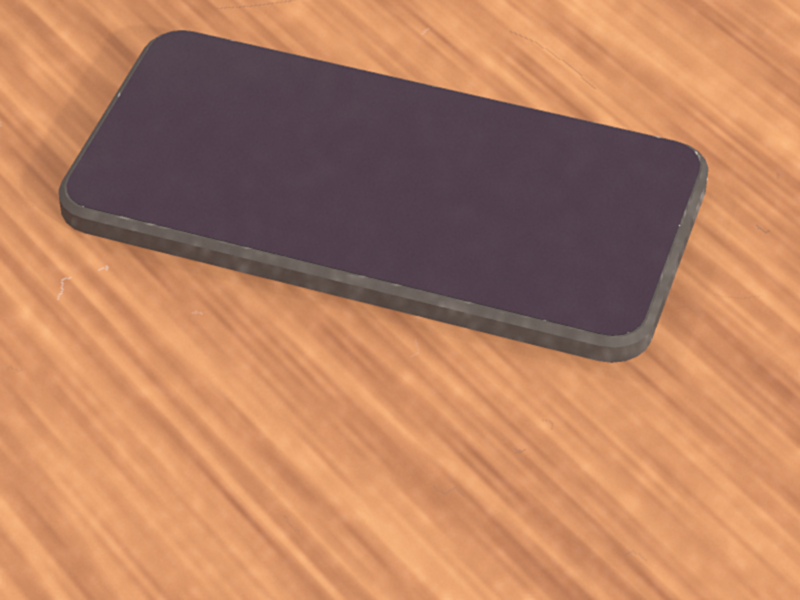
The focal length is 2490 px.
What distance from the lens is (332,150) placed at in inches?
22.86

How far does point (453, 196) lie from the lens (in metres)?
0.570

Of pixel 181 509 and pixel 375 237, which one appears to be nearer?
pixel 181 509

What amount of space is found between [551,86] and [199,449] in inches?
5.49

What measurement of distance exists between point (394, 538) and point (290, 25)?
0.163m

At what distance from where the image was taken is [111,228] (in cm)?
56.7

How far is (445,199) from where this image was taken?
1.868 ft

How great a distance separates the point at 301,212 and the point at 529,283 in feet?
0.183

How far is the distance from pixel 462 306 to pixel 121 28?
0.132 metres

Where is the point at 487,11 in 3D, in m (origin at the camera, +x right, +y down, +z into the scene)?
(0.022, -0.073, 0.627)

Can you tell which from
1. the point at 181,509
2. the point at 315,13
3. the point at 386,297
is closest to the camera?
the point at 181,509

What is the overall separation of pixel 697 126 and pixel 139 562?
7.09 inches

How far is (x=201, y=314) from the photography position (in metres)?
0.556

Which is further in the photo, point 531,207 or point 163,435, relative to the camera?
point 531,207

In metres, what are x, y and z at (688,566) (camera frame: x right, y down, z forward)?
(0.059, 0.054, 0.509)

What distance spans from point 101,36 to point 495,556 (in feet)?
0.613

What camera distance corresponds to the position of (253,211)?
1.860 ft

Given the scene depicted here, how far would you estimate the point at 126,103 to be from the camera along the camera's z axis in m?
0.592

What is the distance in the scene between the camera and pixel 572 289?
0.550m

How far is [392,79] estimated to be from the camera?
0.597 meters

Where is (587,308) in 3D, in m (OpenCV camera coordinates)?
(0.041, 0.002, 0.546)

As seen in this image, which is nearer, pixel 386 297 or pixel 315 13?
pixel 386 297

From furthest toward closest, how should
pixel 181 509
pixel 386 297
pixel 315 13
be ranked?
pixel 315 13, pixel 386 297, pixel 181 509
